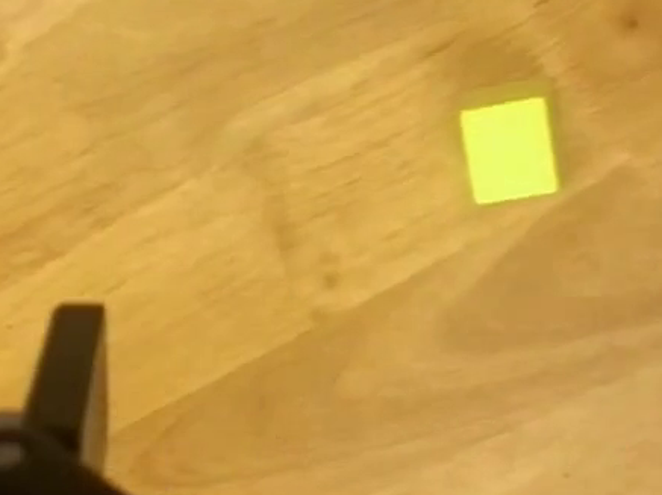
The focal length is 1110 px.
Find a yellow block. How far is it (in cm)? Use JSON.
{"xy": [509, 126], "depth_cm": 37.2}
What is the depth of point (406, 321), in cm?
43.3
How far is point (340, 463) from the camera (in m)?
0.459
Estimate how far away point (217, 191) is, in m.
0.427
